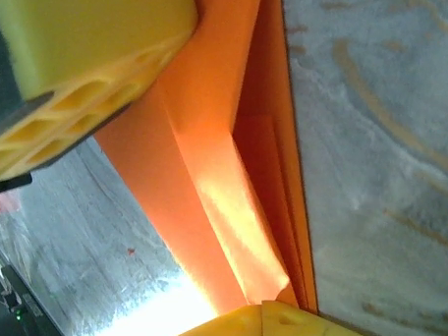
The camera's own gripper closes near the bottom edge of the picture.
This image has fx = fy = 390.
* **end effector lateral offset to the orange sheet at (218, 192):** 1 cm left
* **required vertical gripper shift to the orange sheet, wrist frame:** 3 cm up
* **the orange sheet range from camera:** 10 cm
